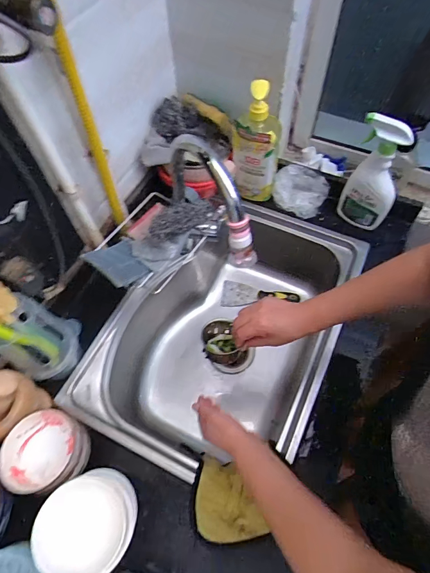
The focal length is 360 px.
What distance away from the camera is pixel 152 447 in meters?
0.624

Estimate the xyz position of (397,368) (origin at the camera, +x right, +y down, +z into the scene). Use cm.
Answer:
(30.5, 13.7, 60.5)

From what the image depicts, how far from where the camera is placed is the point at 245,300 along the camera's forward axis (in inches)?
37.61

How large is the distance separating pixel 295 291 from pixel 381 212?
10.81 inches

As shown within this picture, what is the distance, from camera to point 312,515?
371 mm

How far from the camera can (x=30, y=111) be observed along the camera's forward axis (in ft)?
1.646

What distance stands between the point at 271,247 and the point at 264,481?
0.581m

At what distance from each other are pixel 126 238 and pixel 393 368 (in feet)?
1.689

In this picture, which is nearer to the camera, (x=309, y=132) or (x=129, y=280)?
(x=129, y=280)

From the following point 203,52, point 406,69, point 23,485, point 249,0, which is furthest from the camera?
point 406,69

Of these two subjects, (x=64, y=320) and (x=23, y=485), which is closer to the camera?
(x=23, y=485)

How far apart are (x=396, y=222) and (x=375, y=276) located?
1.162 ft

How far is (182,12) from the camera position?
2.160 feet

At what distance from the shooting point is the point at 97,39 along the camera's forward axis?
65.5 cm

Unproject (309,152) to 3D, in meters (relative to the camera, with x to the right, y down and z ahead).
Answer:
(0.236, -0.335, 0.908)

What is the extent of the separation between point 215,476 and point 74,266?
47.6 cm

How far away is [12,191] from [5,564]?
0.502 metres

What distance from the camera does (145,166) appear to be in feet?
2.584

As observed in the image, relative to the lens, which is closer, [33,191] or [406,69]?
[33,191]

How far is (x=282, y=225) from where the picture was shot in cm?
83.7

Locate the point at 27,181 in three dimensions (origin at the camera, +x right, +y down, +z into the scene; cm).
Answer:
(-28.6, -16.0, 55.3)

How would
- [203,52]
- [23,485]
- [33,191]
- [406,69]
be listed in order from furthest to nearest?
[406,69] > [203,52] > [33,191] > [23,485]

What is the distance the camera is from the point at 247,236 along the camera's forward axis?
505 millimetres
